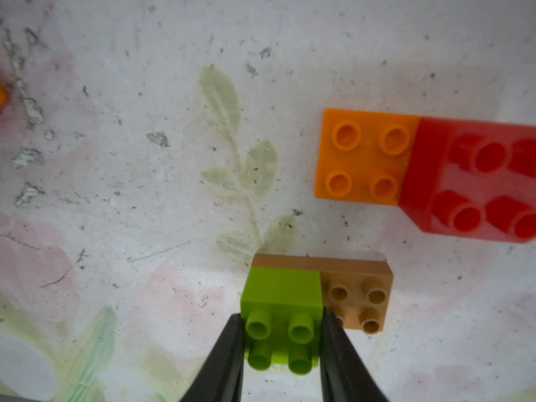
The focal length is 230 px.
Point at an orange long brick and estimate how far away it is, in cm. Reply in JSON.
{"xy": [363, 156], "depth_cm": 8.1}
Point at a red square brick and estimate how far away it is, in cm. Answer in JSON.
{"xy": [489, 181], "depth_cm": 6.2}
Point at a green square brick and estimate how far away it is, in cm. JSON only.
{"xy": [284, 295], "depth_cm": 8.8}
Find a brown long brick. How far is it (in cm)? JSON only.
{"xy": [356, 292], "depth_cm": 10.2}
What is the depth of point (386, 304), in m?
0.099
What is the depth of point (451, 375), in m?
0.127
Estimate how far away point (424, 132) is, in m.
0.072
